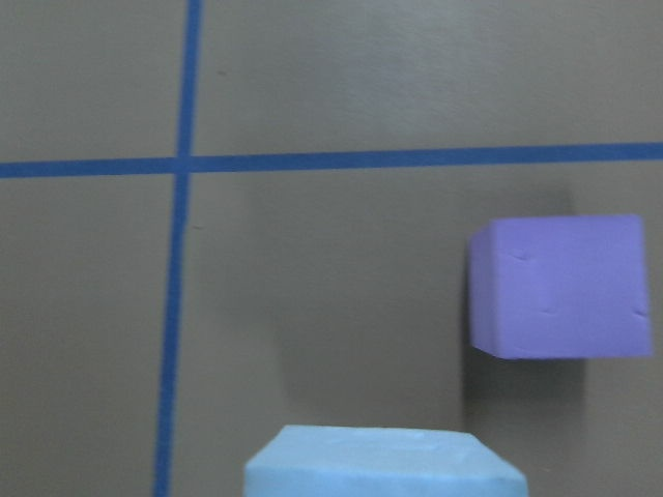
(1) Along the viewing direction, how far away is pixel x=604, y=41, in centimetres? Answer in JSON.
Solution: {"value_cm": 27.2}
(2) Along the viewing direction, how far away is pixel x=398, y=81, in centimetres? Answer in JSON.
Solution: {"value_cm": 28.0}
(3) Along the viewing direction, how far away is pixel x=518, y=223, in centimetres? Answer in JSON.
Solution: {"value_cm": 20.7}
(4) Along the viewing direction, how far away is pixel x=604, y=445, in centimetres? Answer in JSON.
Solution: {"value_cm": 24.8}
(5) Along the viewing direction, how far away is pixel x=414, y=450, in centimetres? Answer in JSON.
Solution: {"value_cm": 12.6}
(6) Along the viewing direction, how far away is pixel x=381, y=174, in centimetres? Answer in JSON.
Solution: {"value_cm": 27.5}
